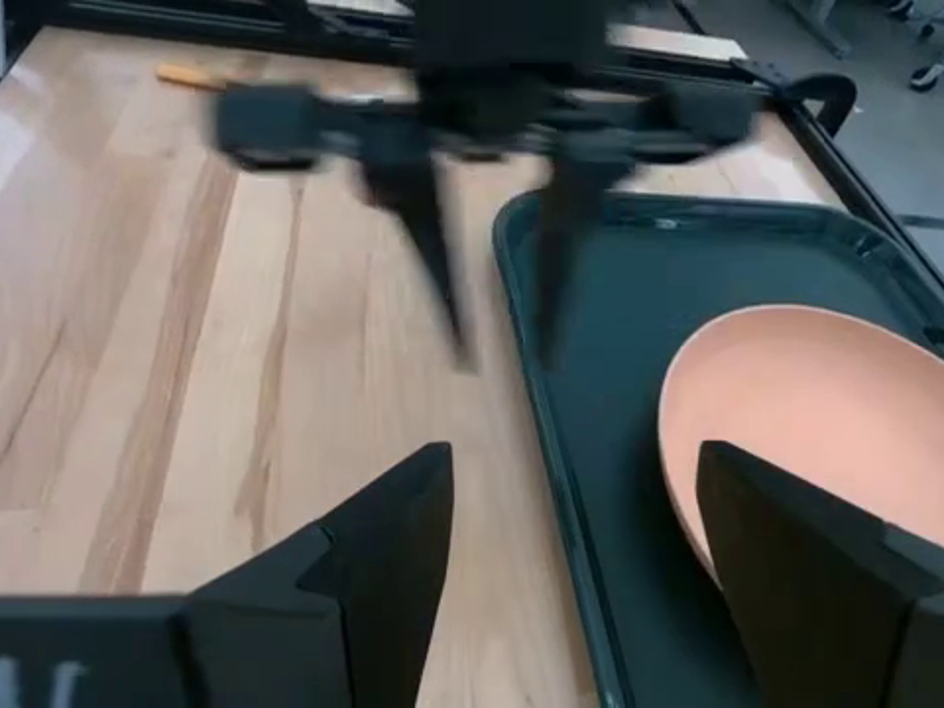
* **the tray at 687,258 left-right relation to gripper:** right
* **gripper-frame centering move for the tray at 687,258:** 0.121 metres right; 0.046 metres down
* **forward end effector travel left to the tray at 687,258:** 0.384 metres
